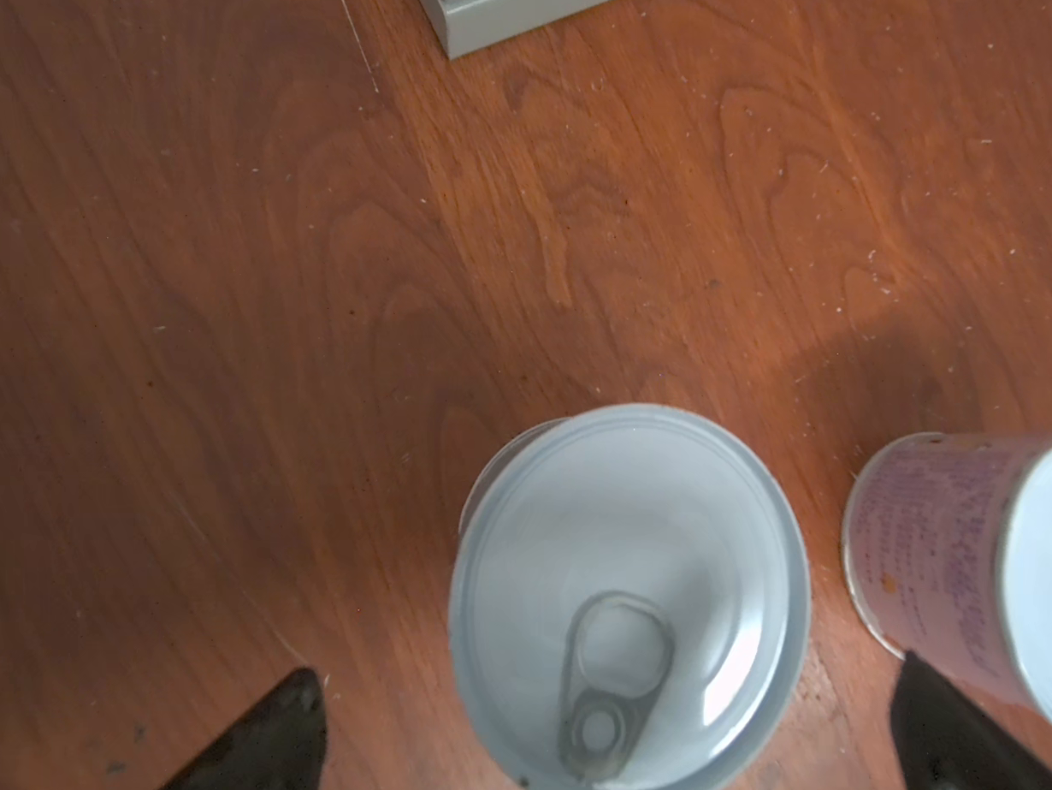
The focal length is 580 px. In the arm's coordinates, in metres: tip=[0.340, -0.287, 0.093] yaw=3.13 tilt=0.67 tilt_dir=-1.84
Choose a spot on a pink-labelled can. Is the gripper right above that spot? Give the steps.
Pink-labelled can: at (1039, 564)
Where the gripper would land: (584, 658)
Error right in the picture ≈ 0.112 m
Error up in the picture ≈ 0.013 m
Picture right, in the arm's axes = (cos(yaw), sin(yaw)) = (cos(3.13), sin(3.13)) = (-1.000, 0.012)
Picture up, in the arm's axes = (-sin(yaw), cos(yaw)) = (-0.012, -1.000)
Move = error right × picture right + error up × picture up = 0.112 × (-1.000, 0.012) + 0.013 × (-0.012, -1.000) = (-0.112, -0.012) m
New position = tip + move = (0.340, -0.287) + (-0.112, -0.012) = (0.228, -0.299) m
Length of the move = √((-0.112)² + (-0.012)²) = 0.113 m
Lined up (within 0.02 m)? 0.113 ≥ 0.02, so no
